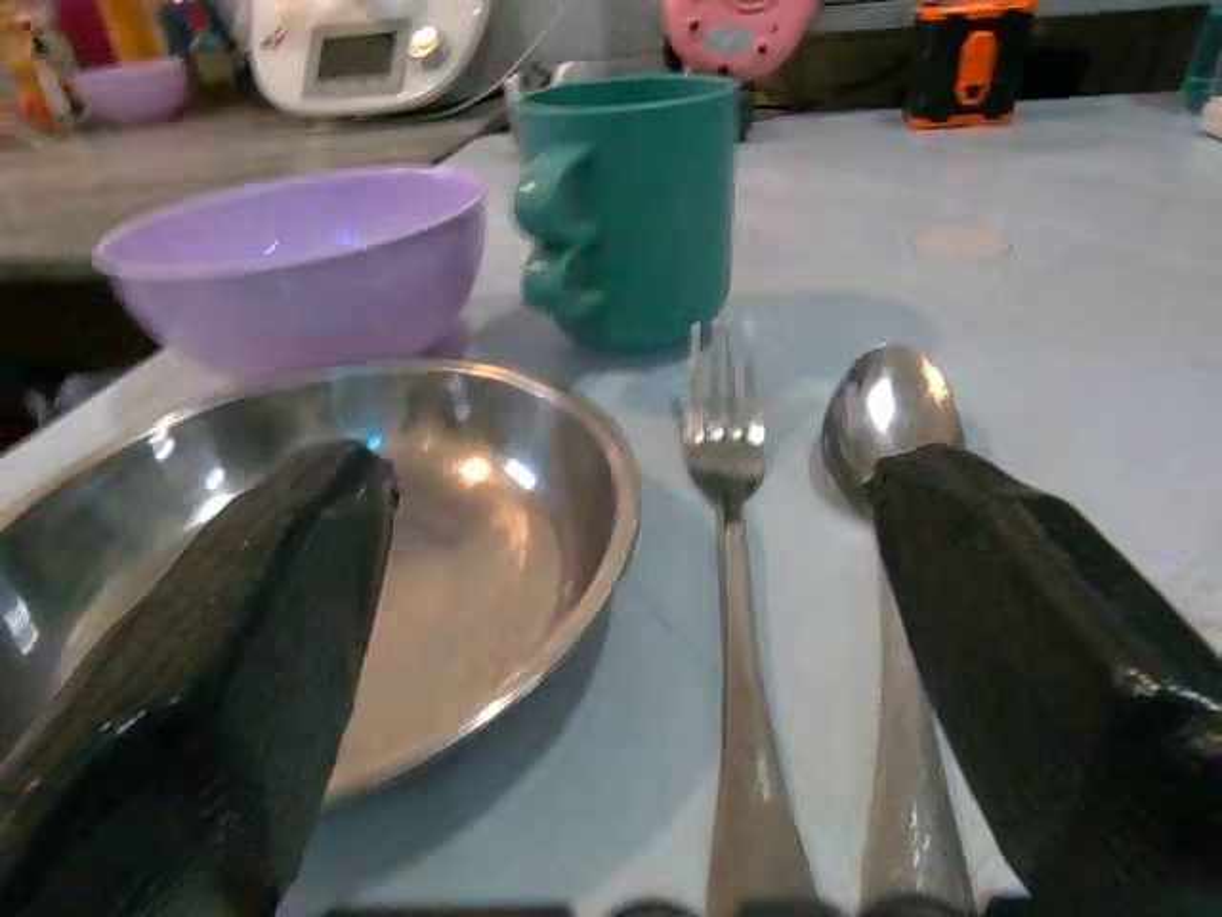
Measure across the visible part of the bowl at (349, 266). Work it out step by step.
True size ~ 12.3 cm
Edges: (120, 297), (481, 249)
Apparent size = sqrt((481 - 120)**2 + (297 - 249)**2) = 364 px
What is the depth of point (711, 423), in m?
0.24
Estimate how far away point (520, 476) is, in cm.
22.3
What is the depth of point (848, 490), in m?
0.22
